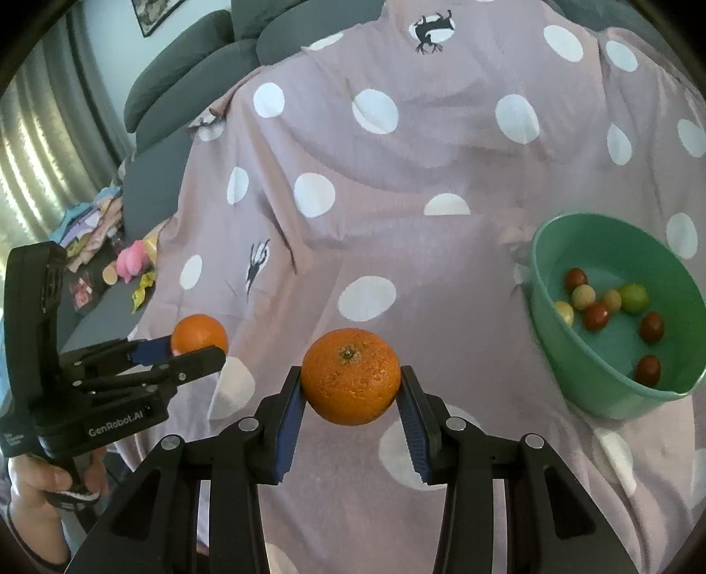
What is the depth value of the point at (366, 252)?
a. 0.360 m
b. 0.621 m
a
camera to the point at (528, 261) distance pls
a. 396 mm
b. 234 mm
b
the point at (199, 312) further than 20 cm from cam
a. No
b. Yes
b
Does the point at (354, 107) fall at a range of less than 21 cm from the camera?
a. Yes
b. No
b
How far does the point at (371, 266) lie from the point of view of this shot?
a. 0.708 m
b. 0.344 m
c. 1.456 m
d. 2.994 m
b
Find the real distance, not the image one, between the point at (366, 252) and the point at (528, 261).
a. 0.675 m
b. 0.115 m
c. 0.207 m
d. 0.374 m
c
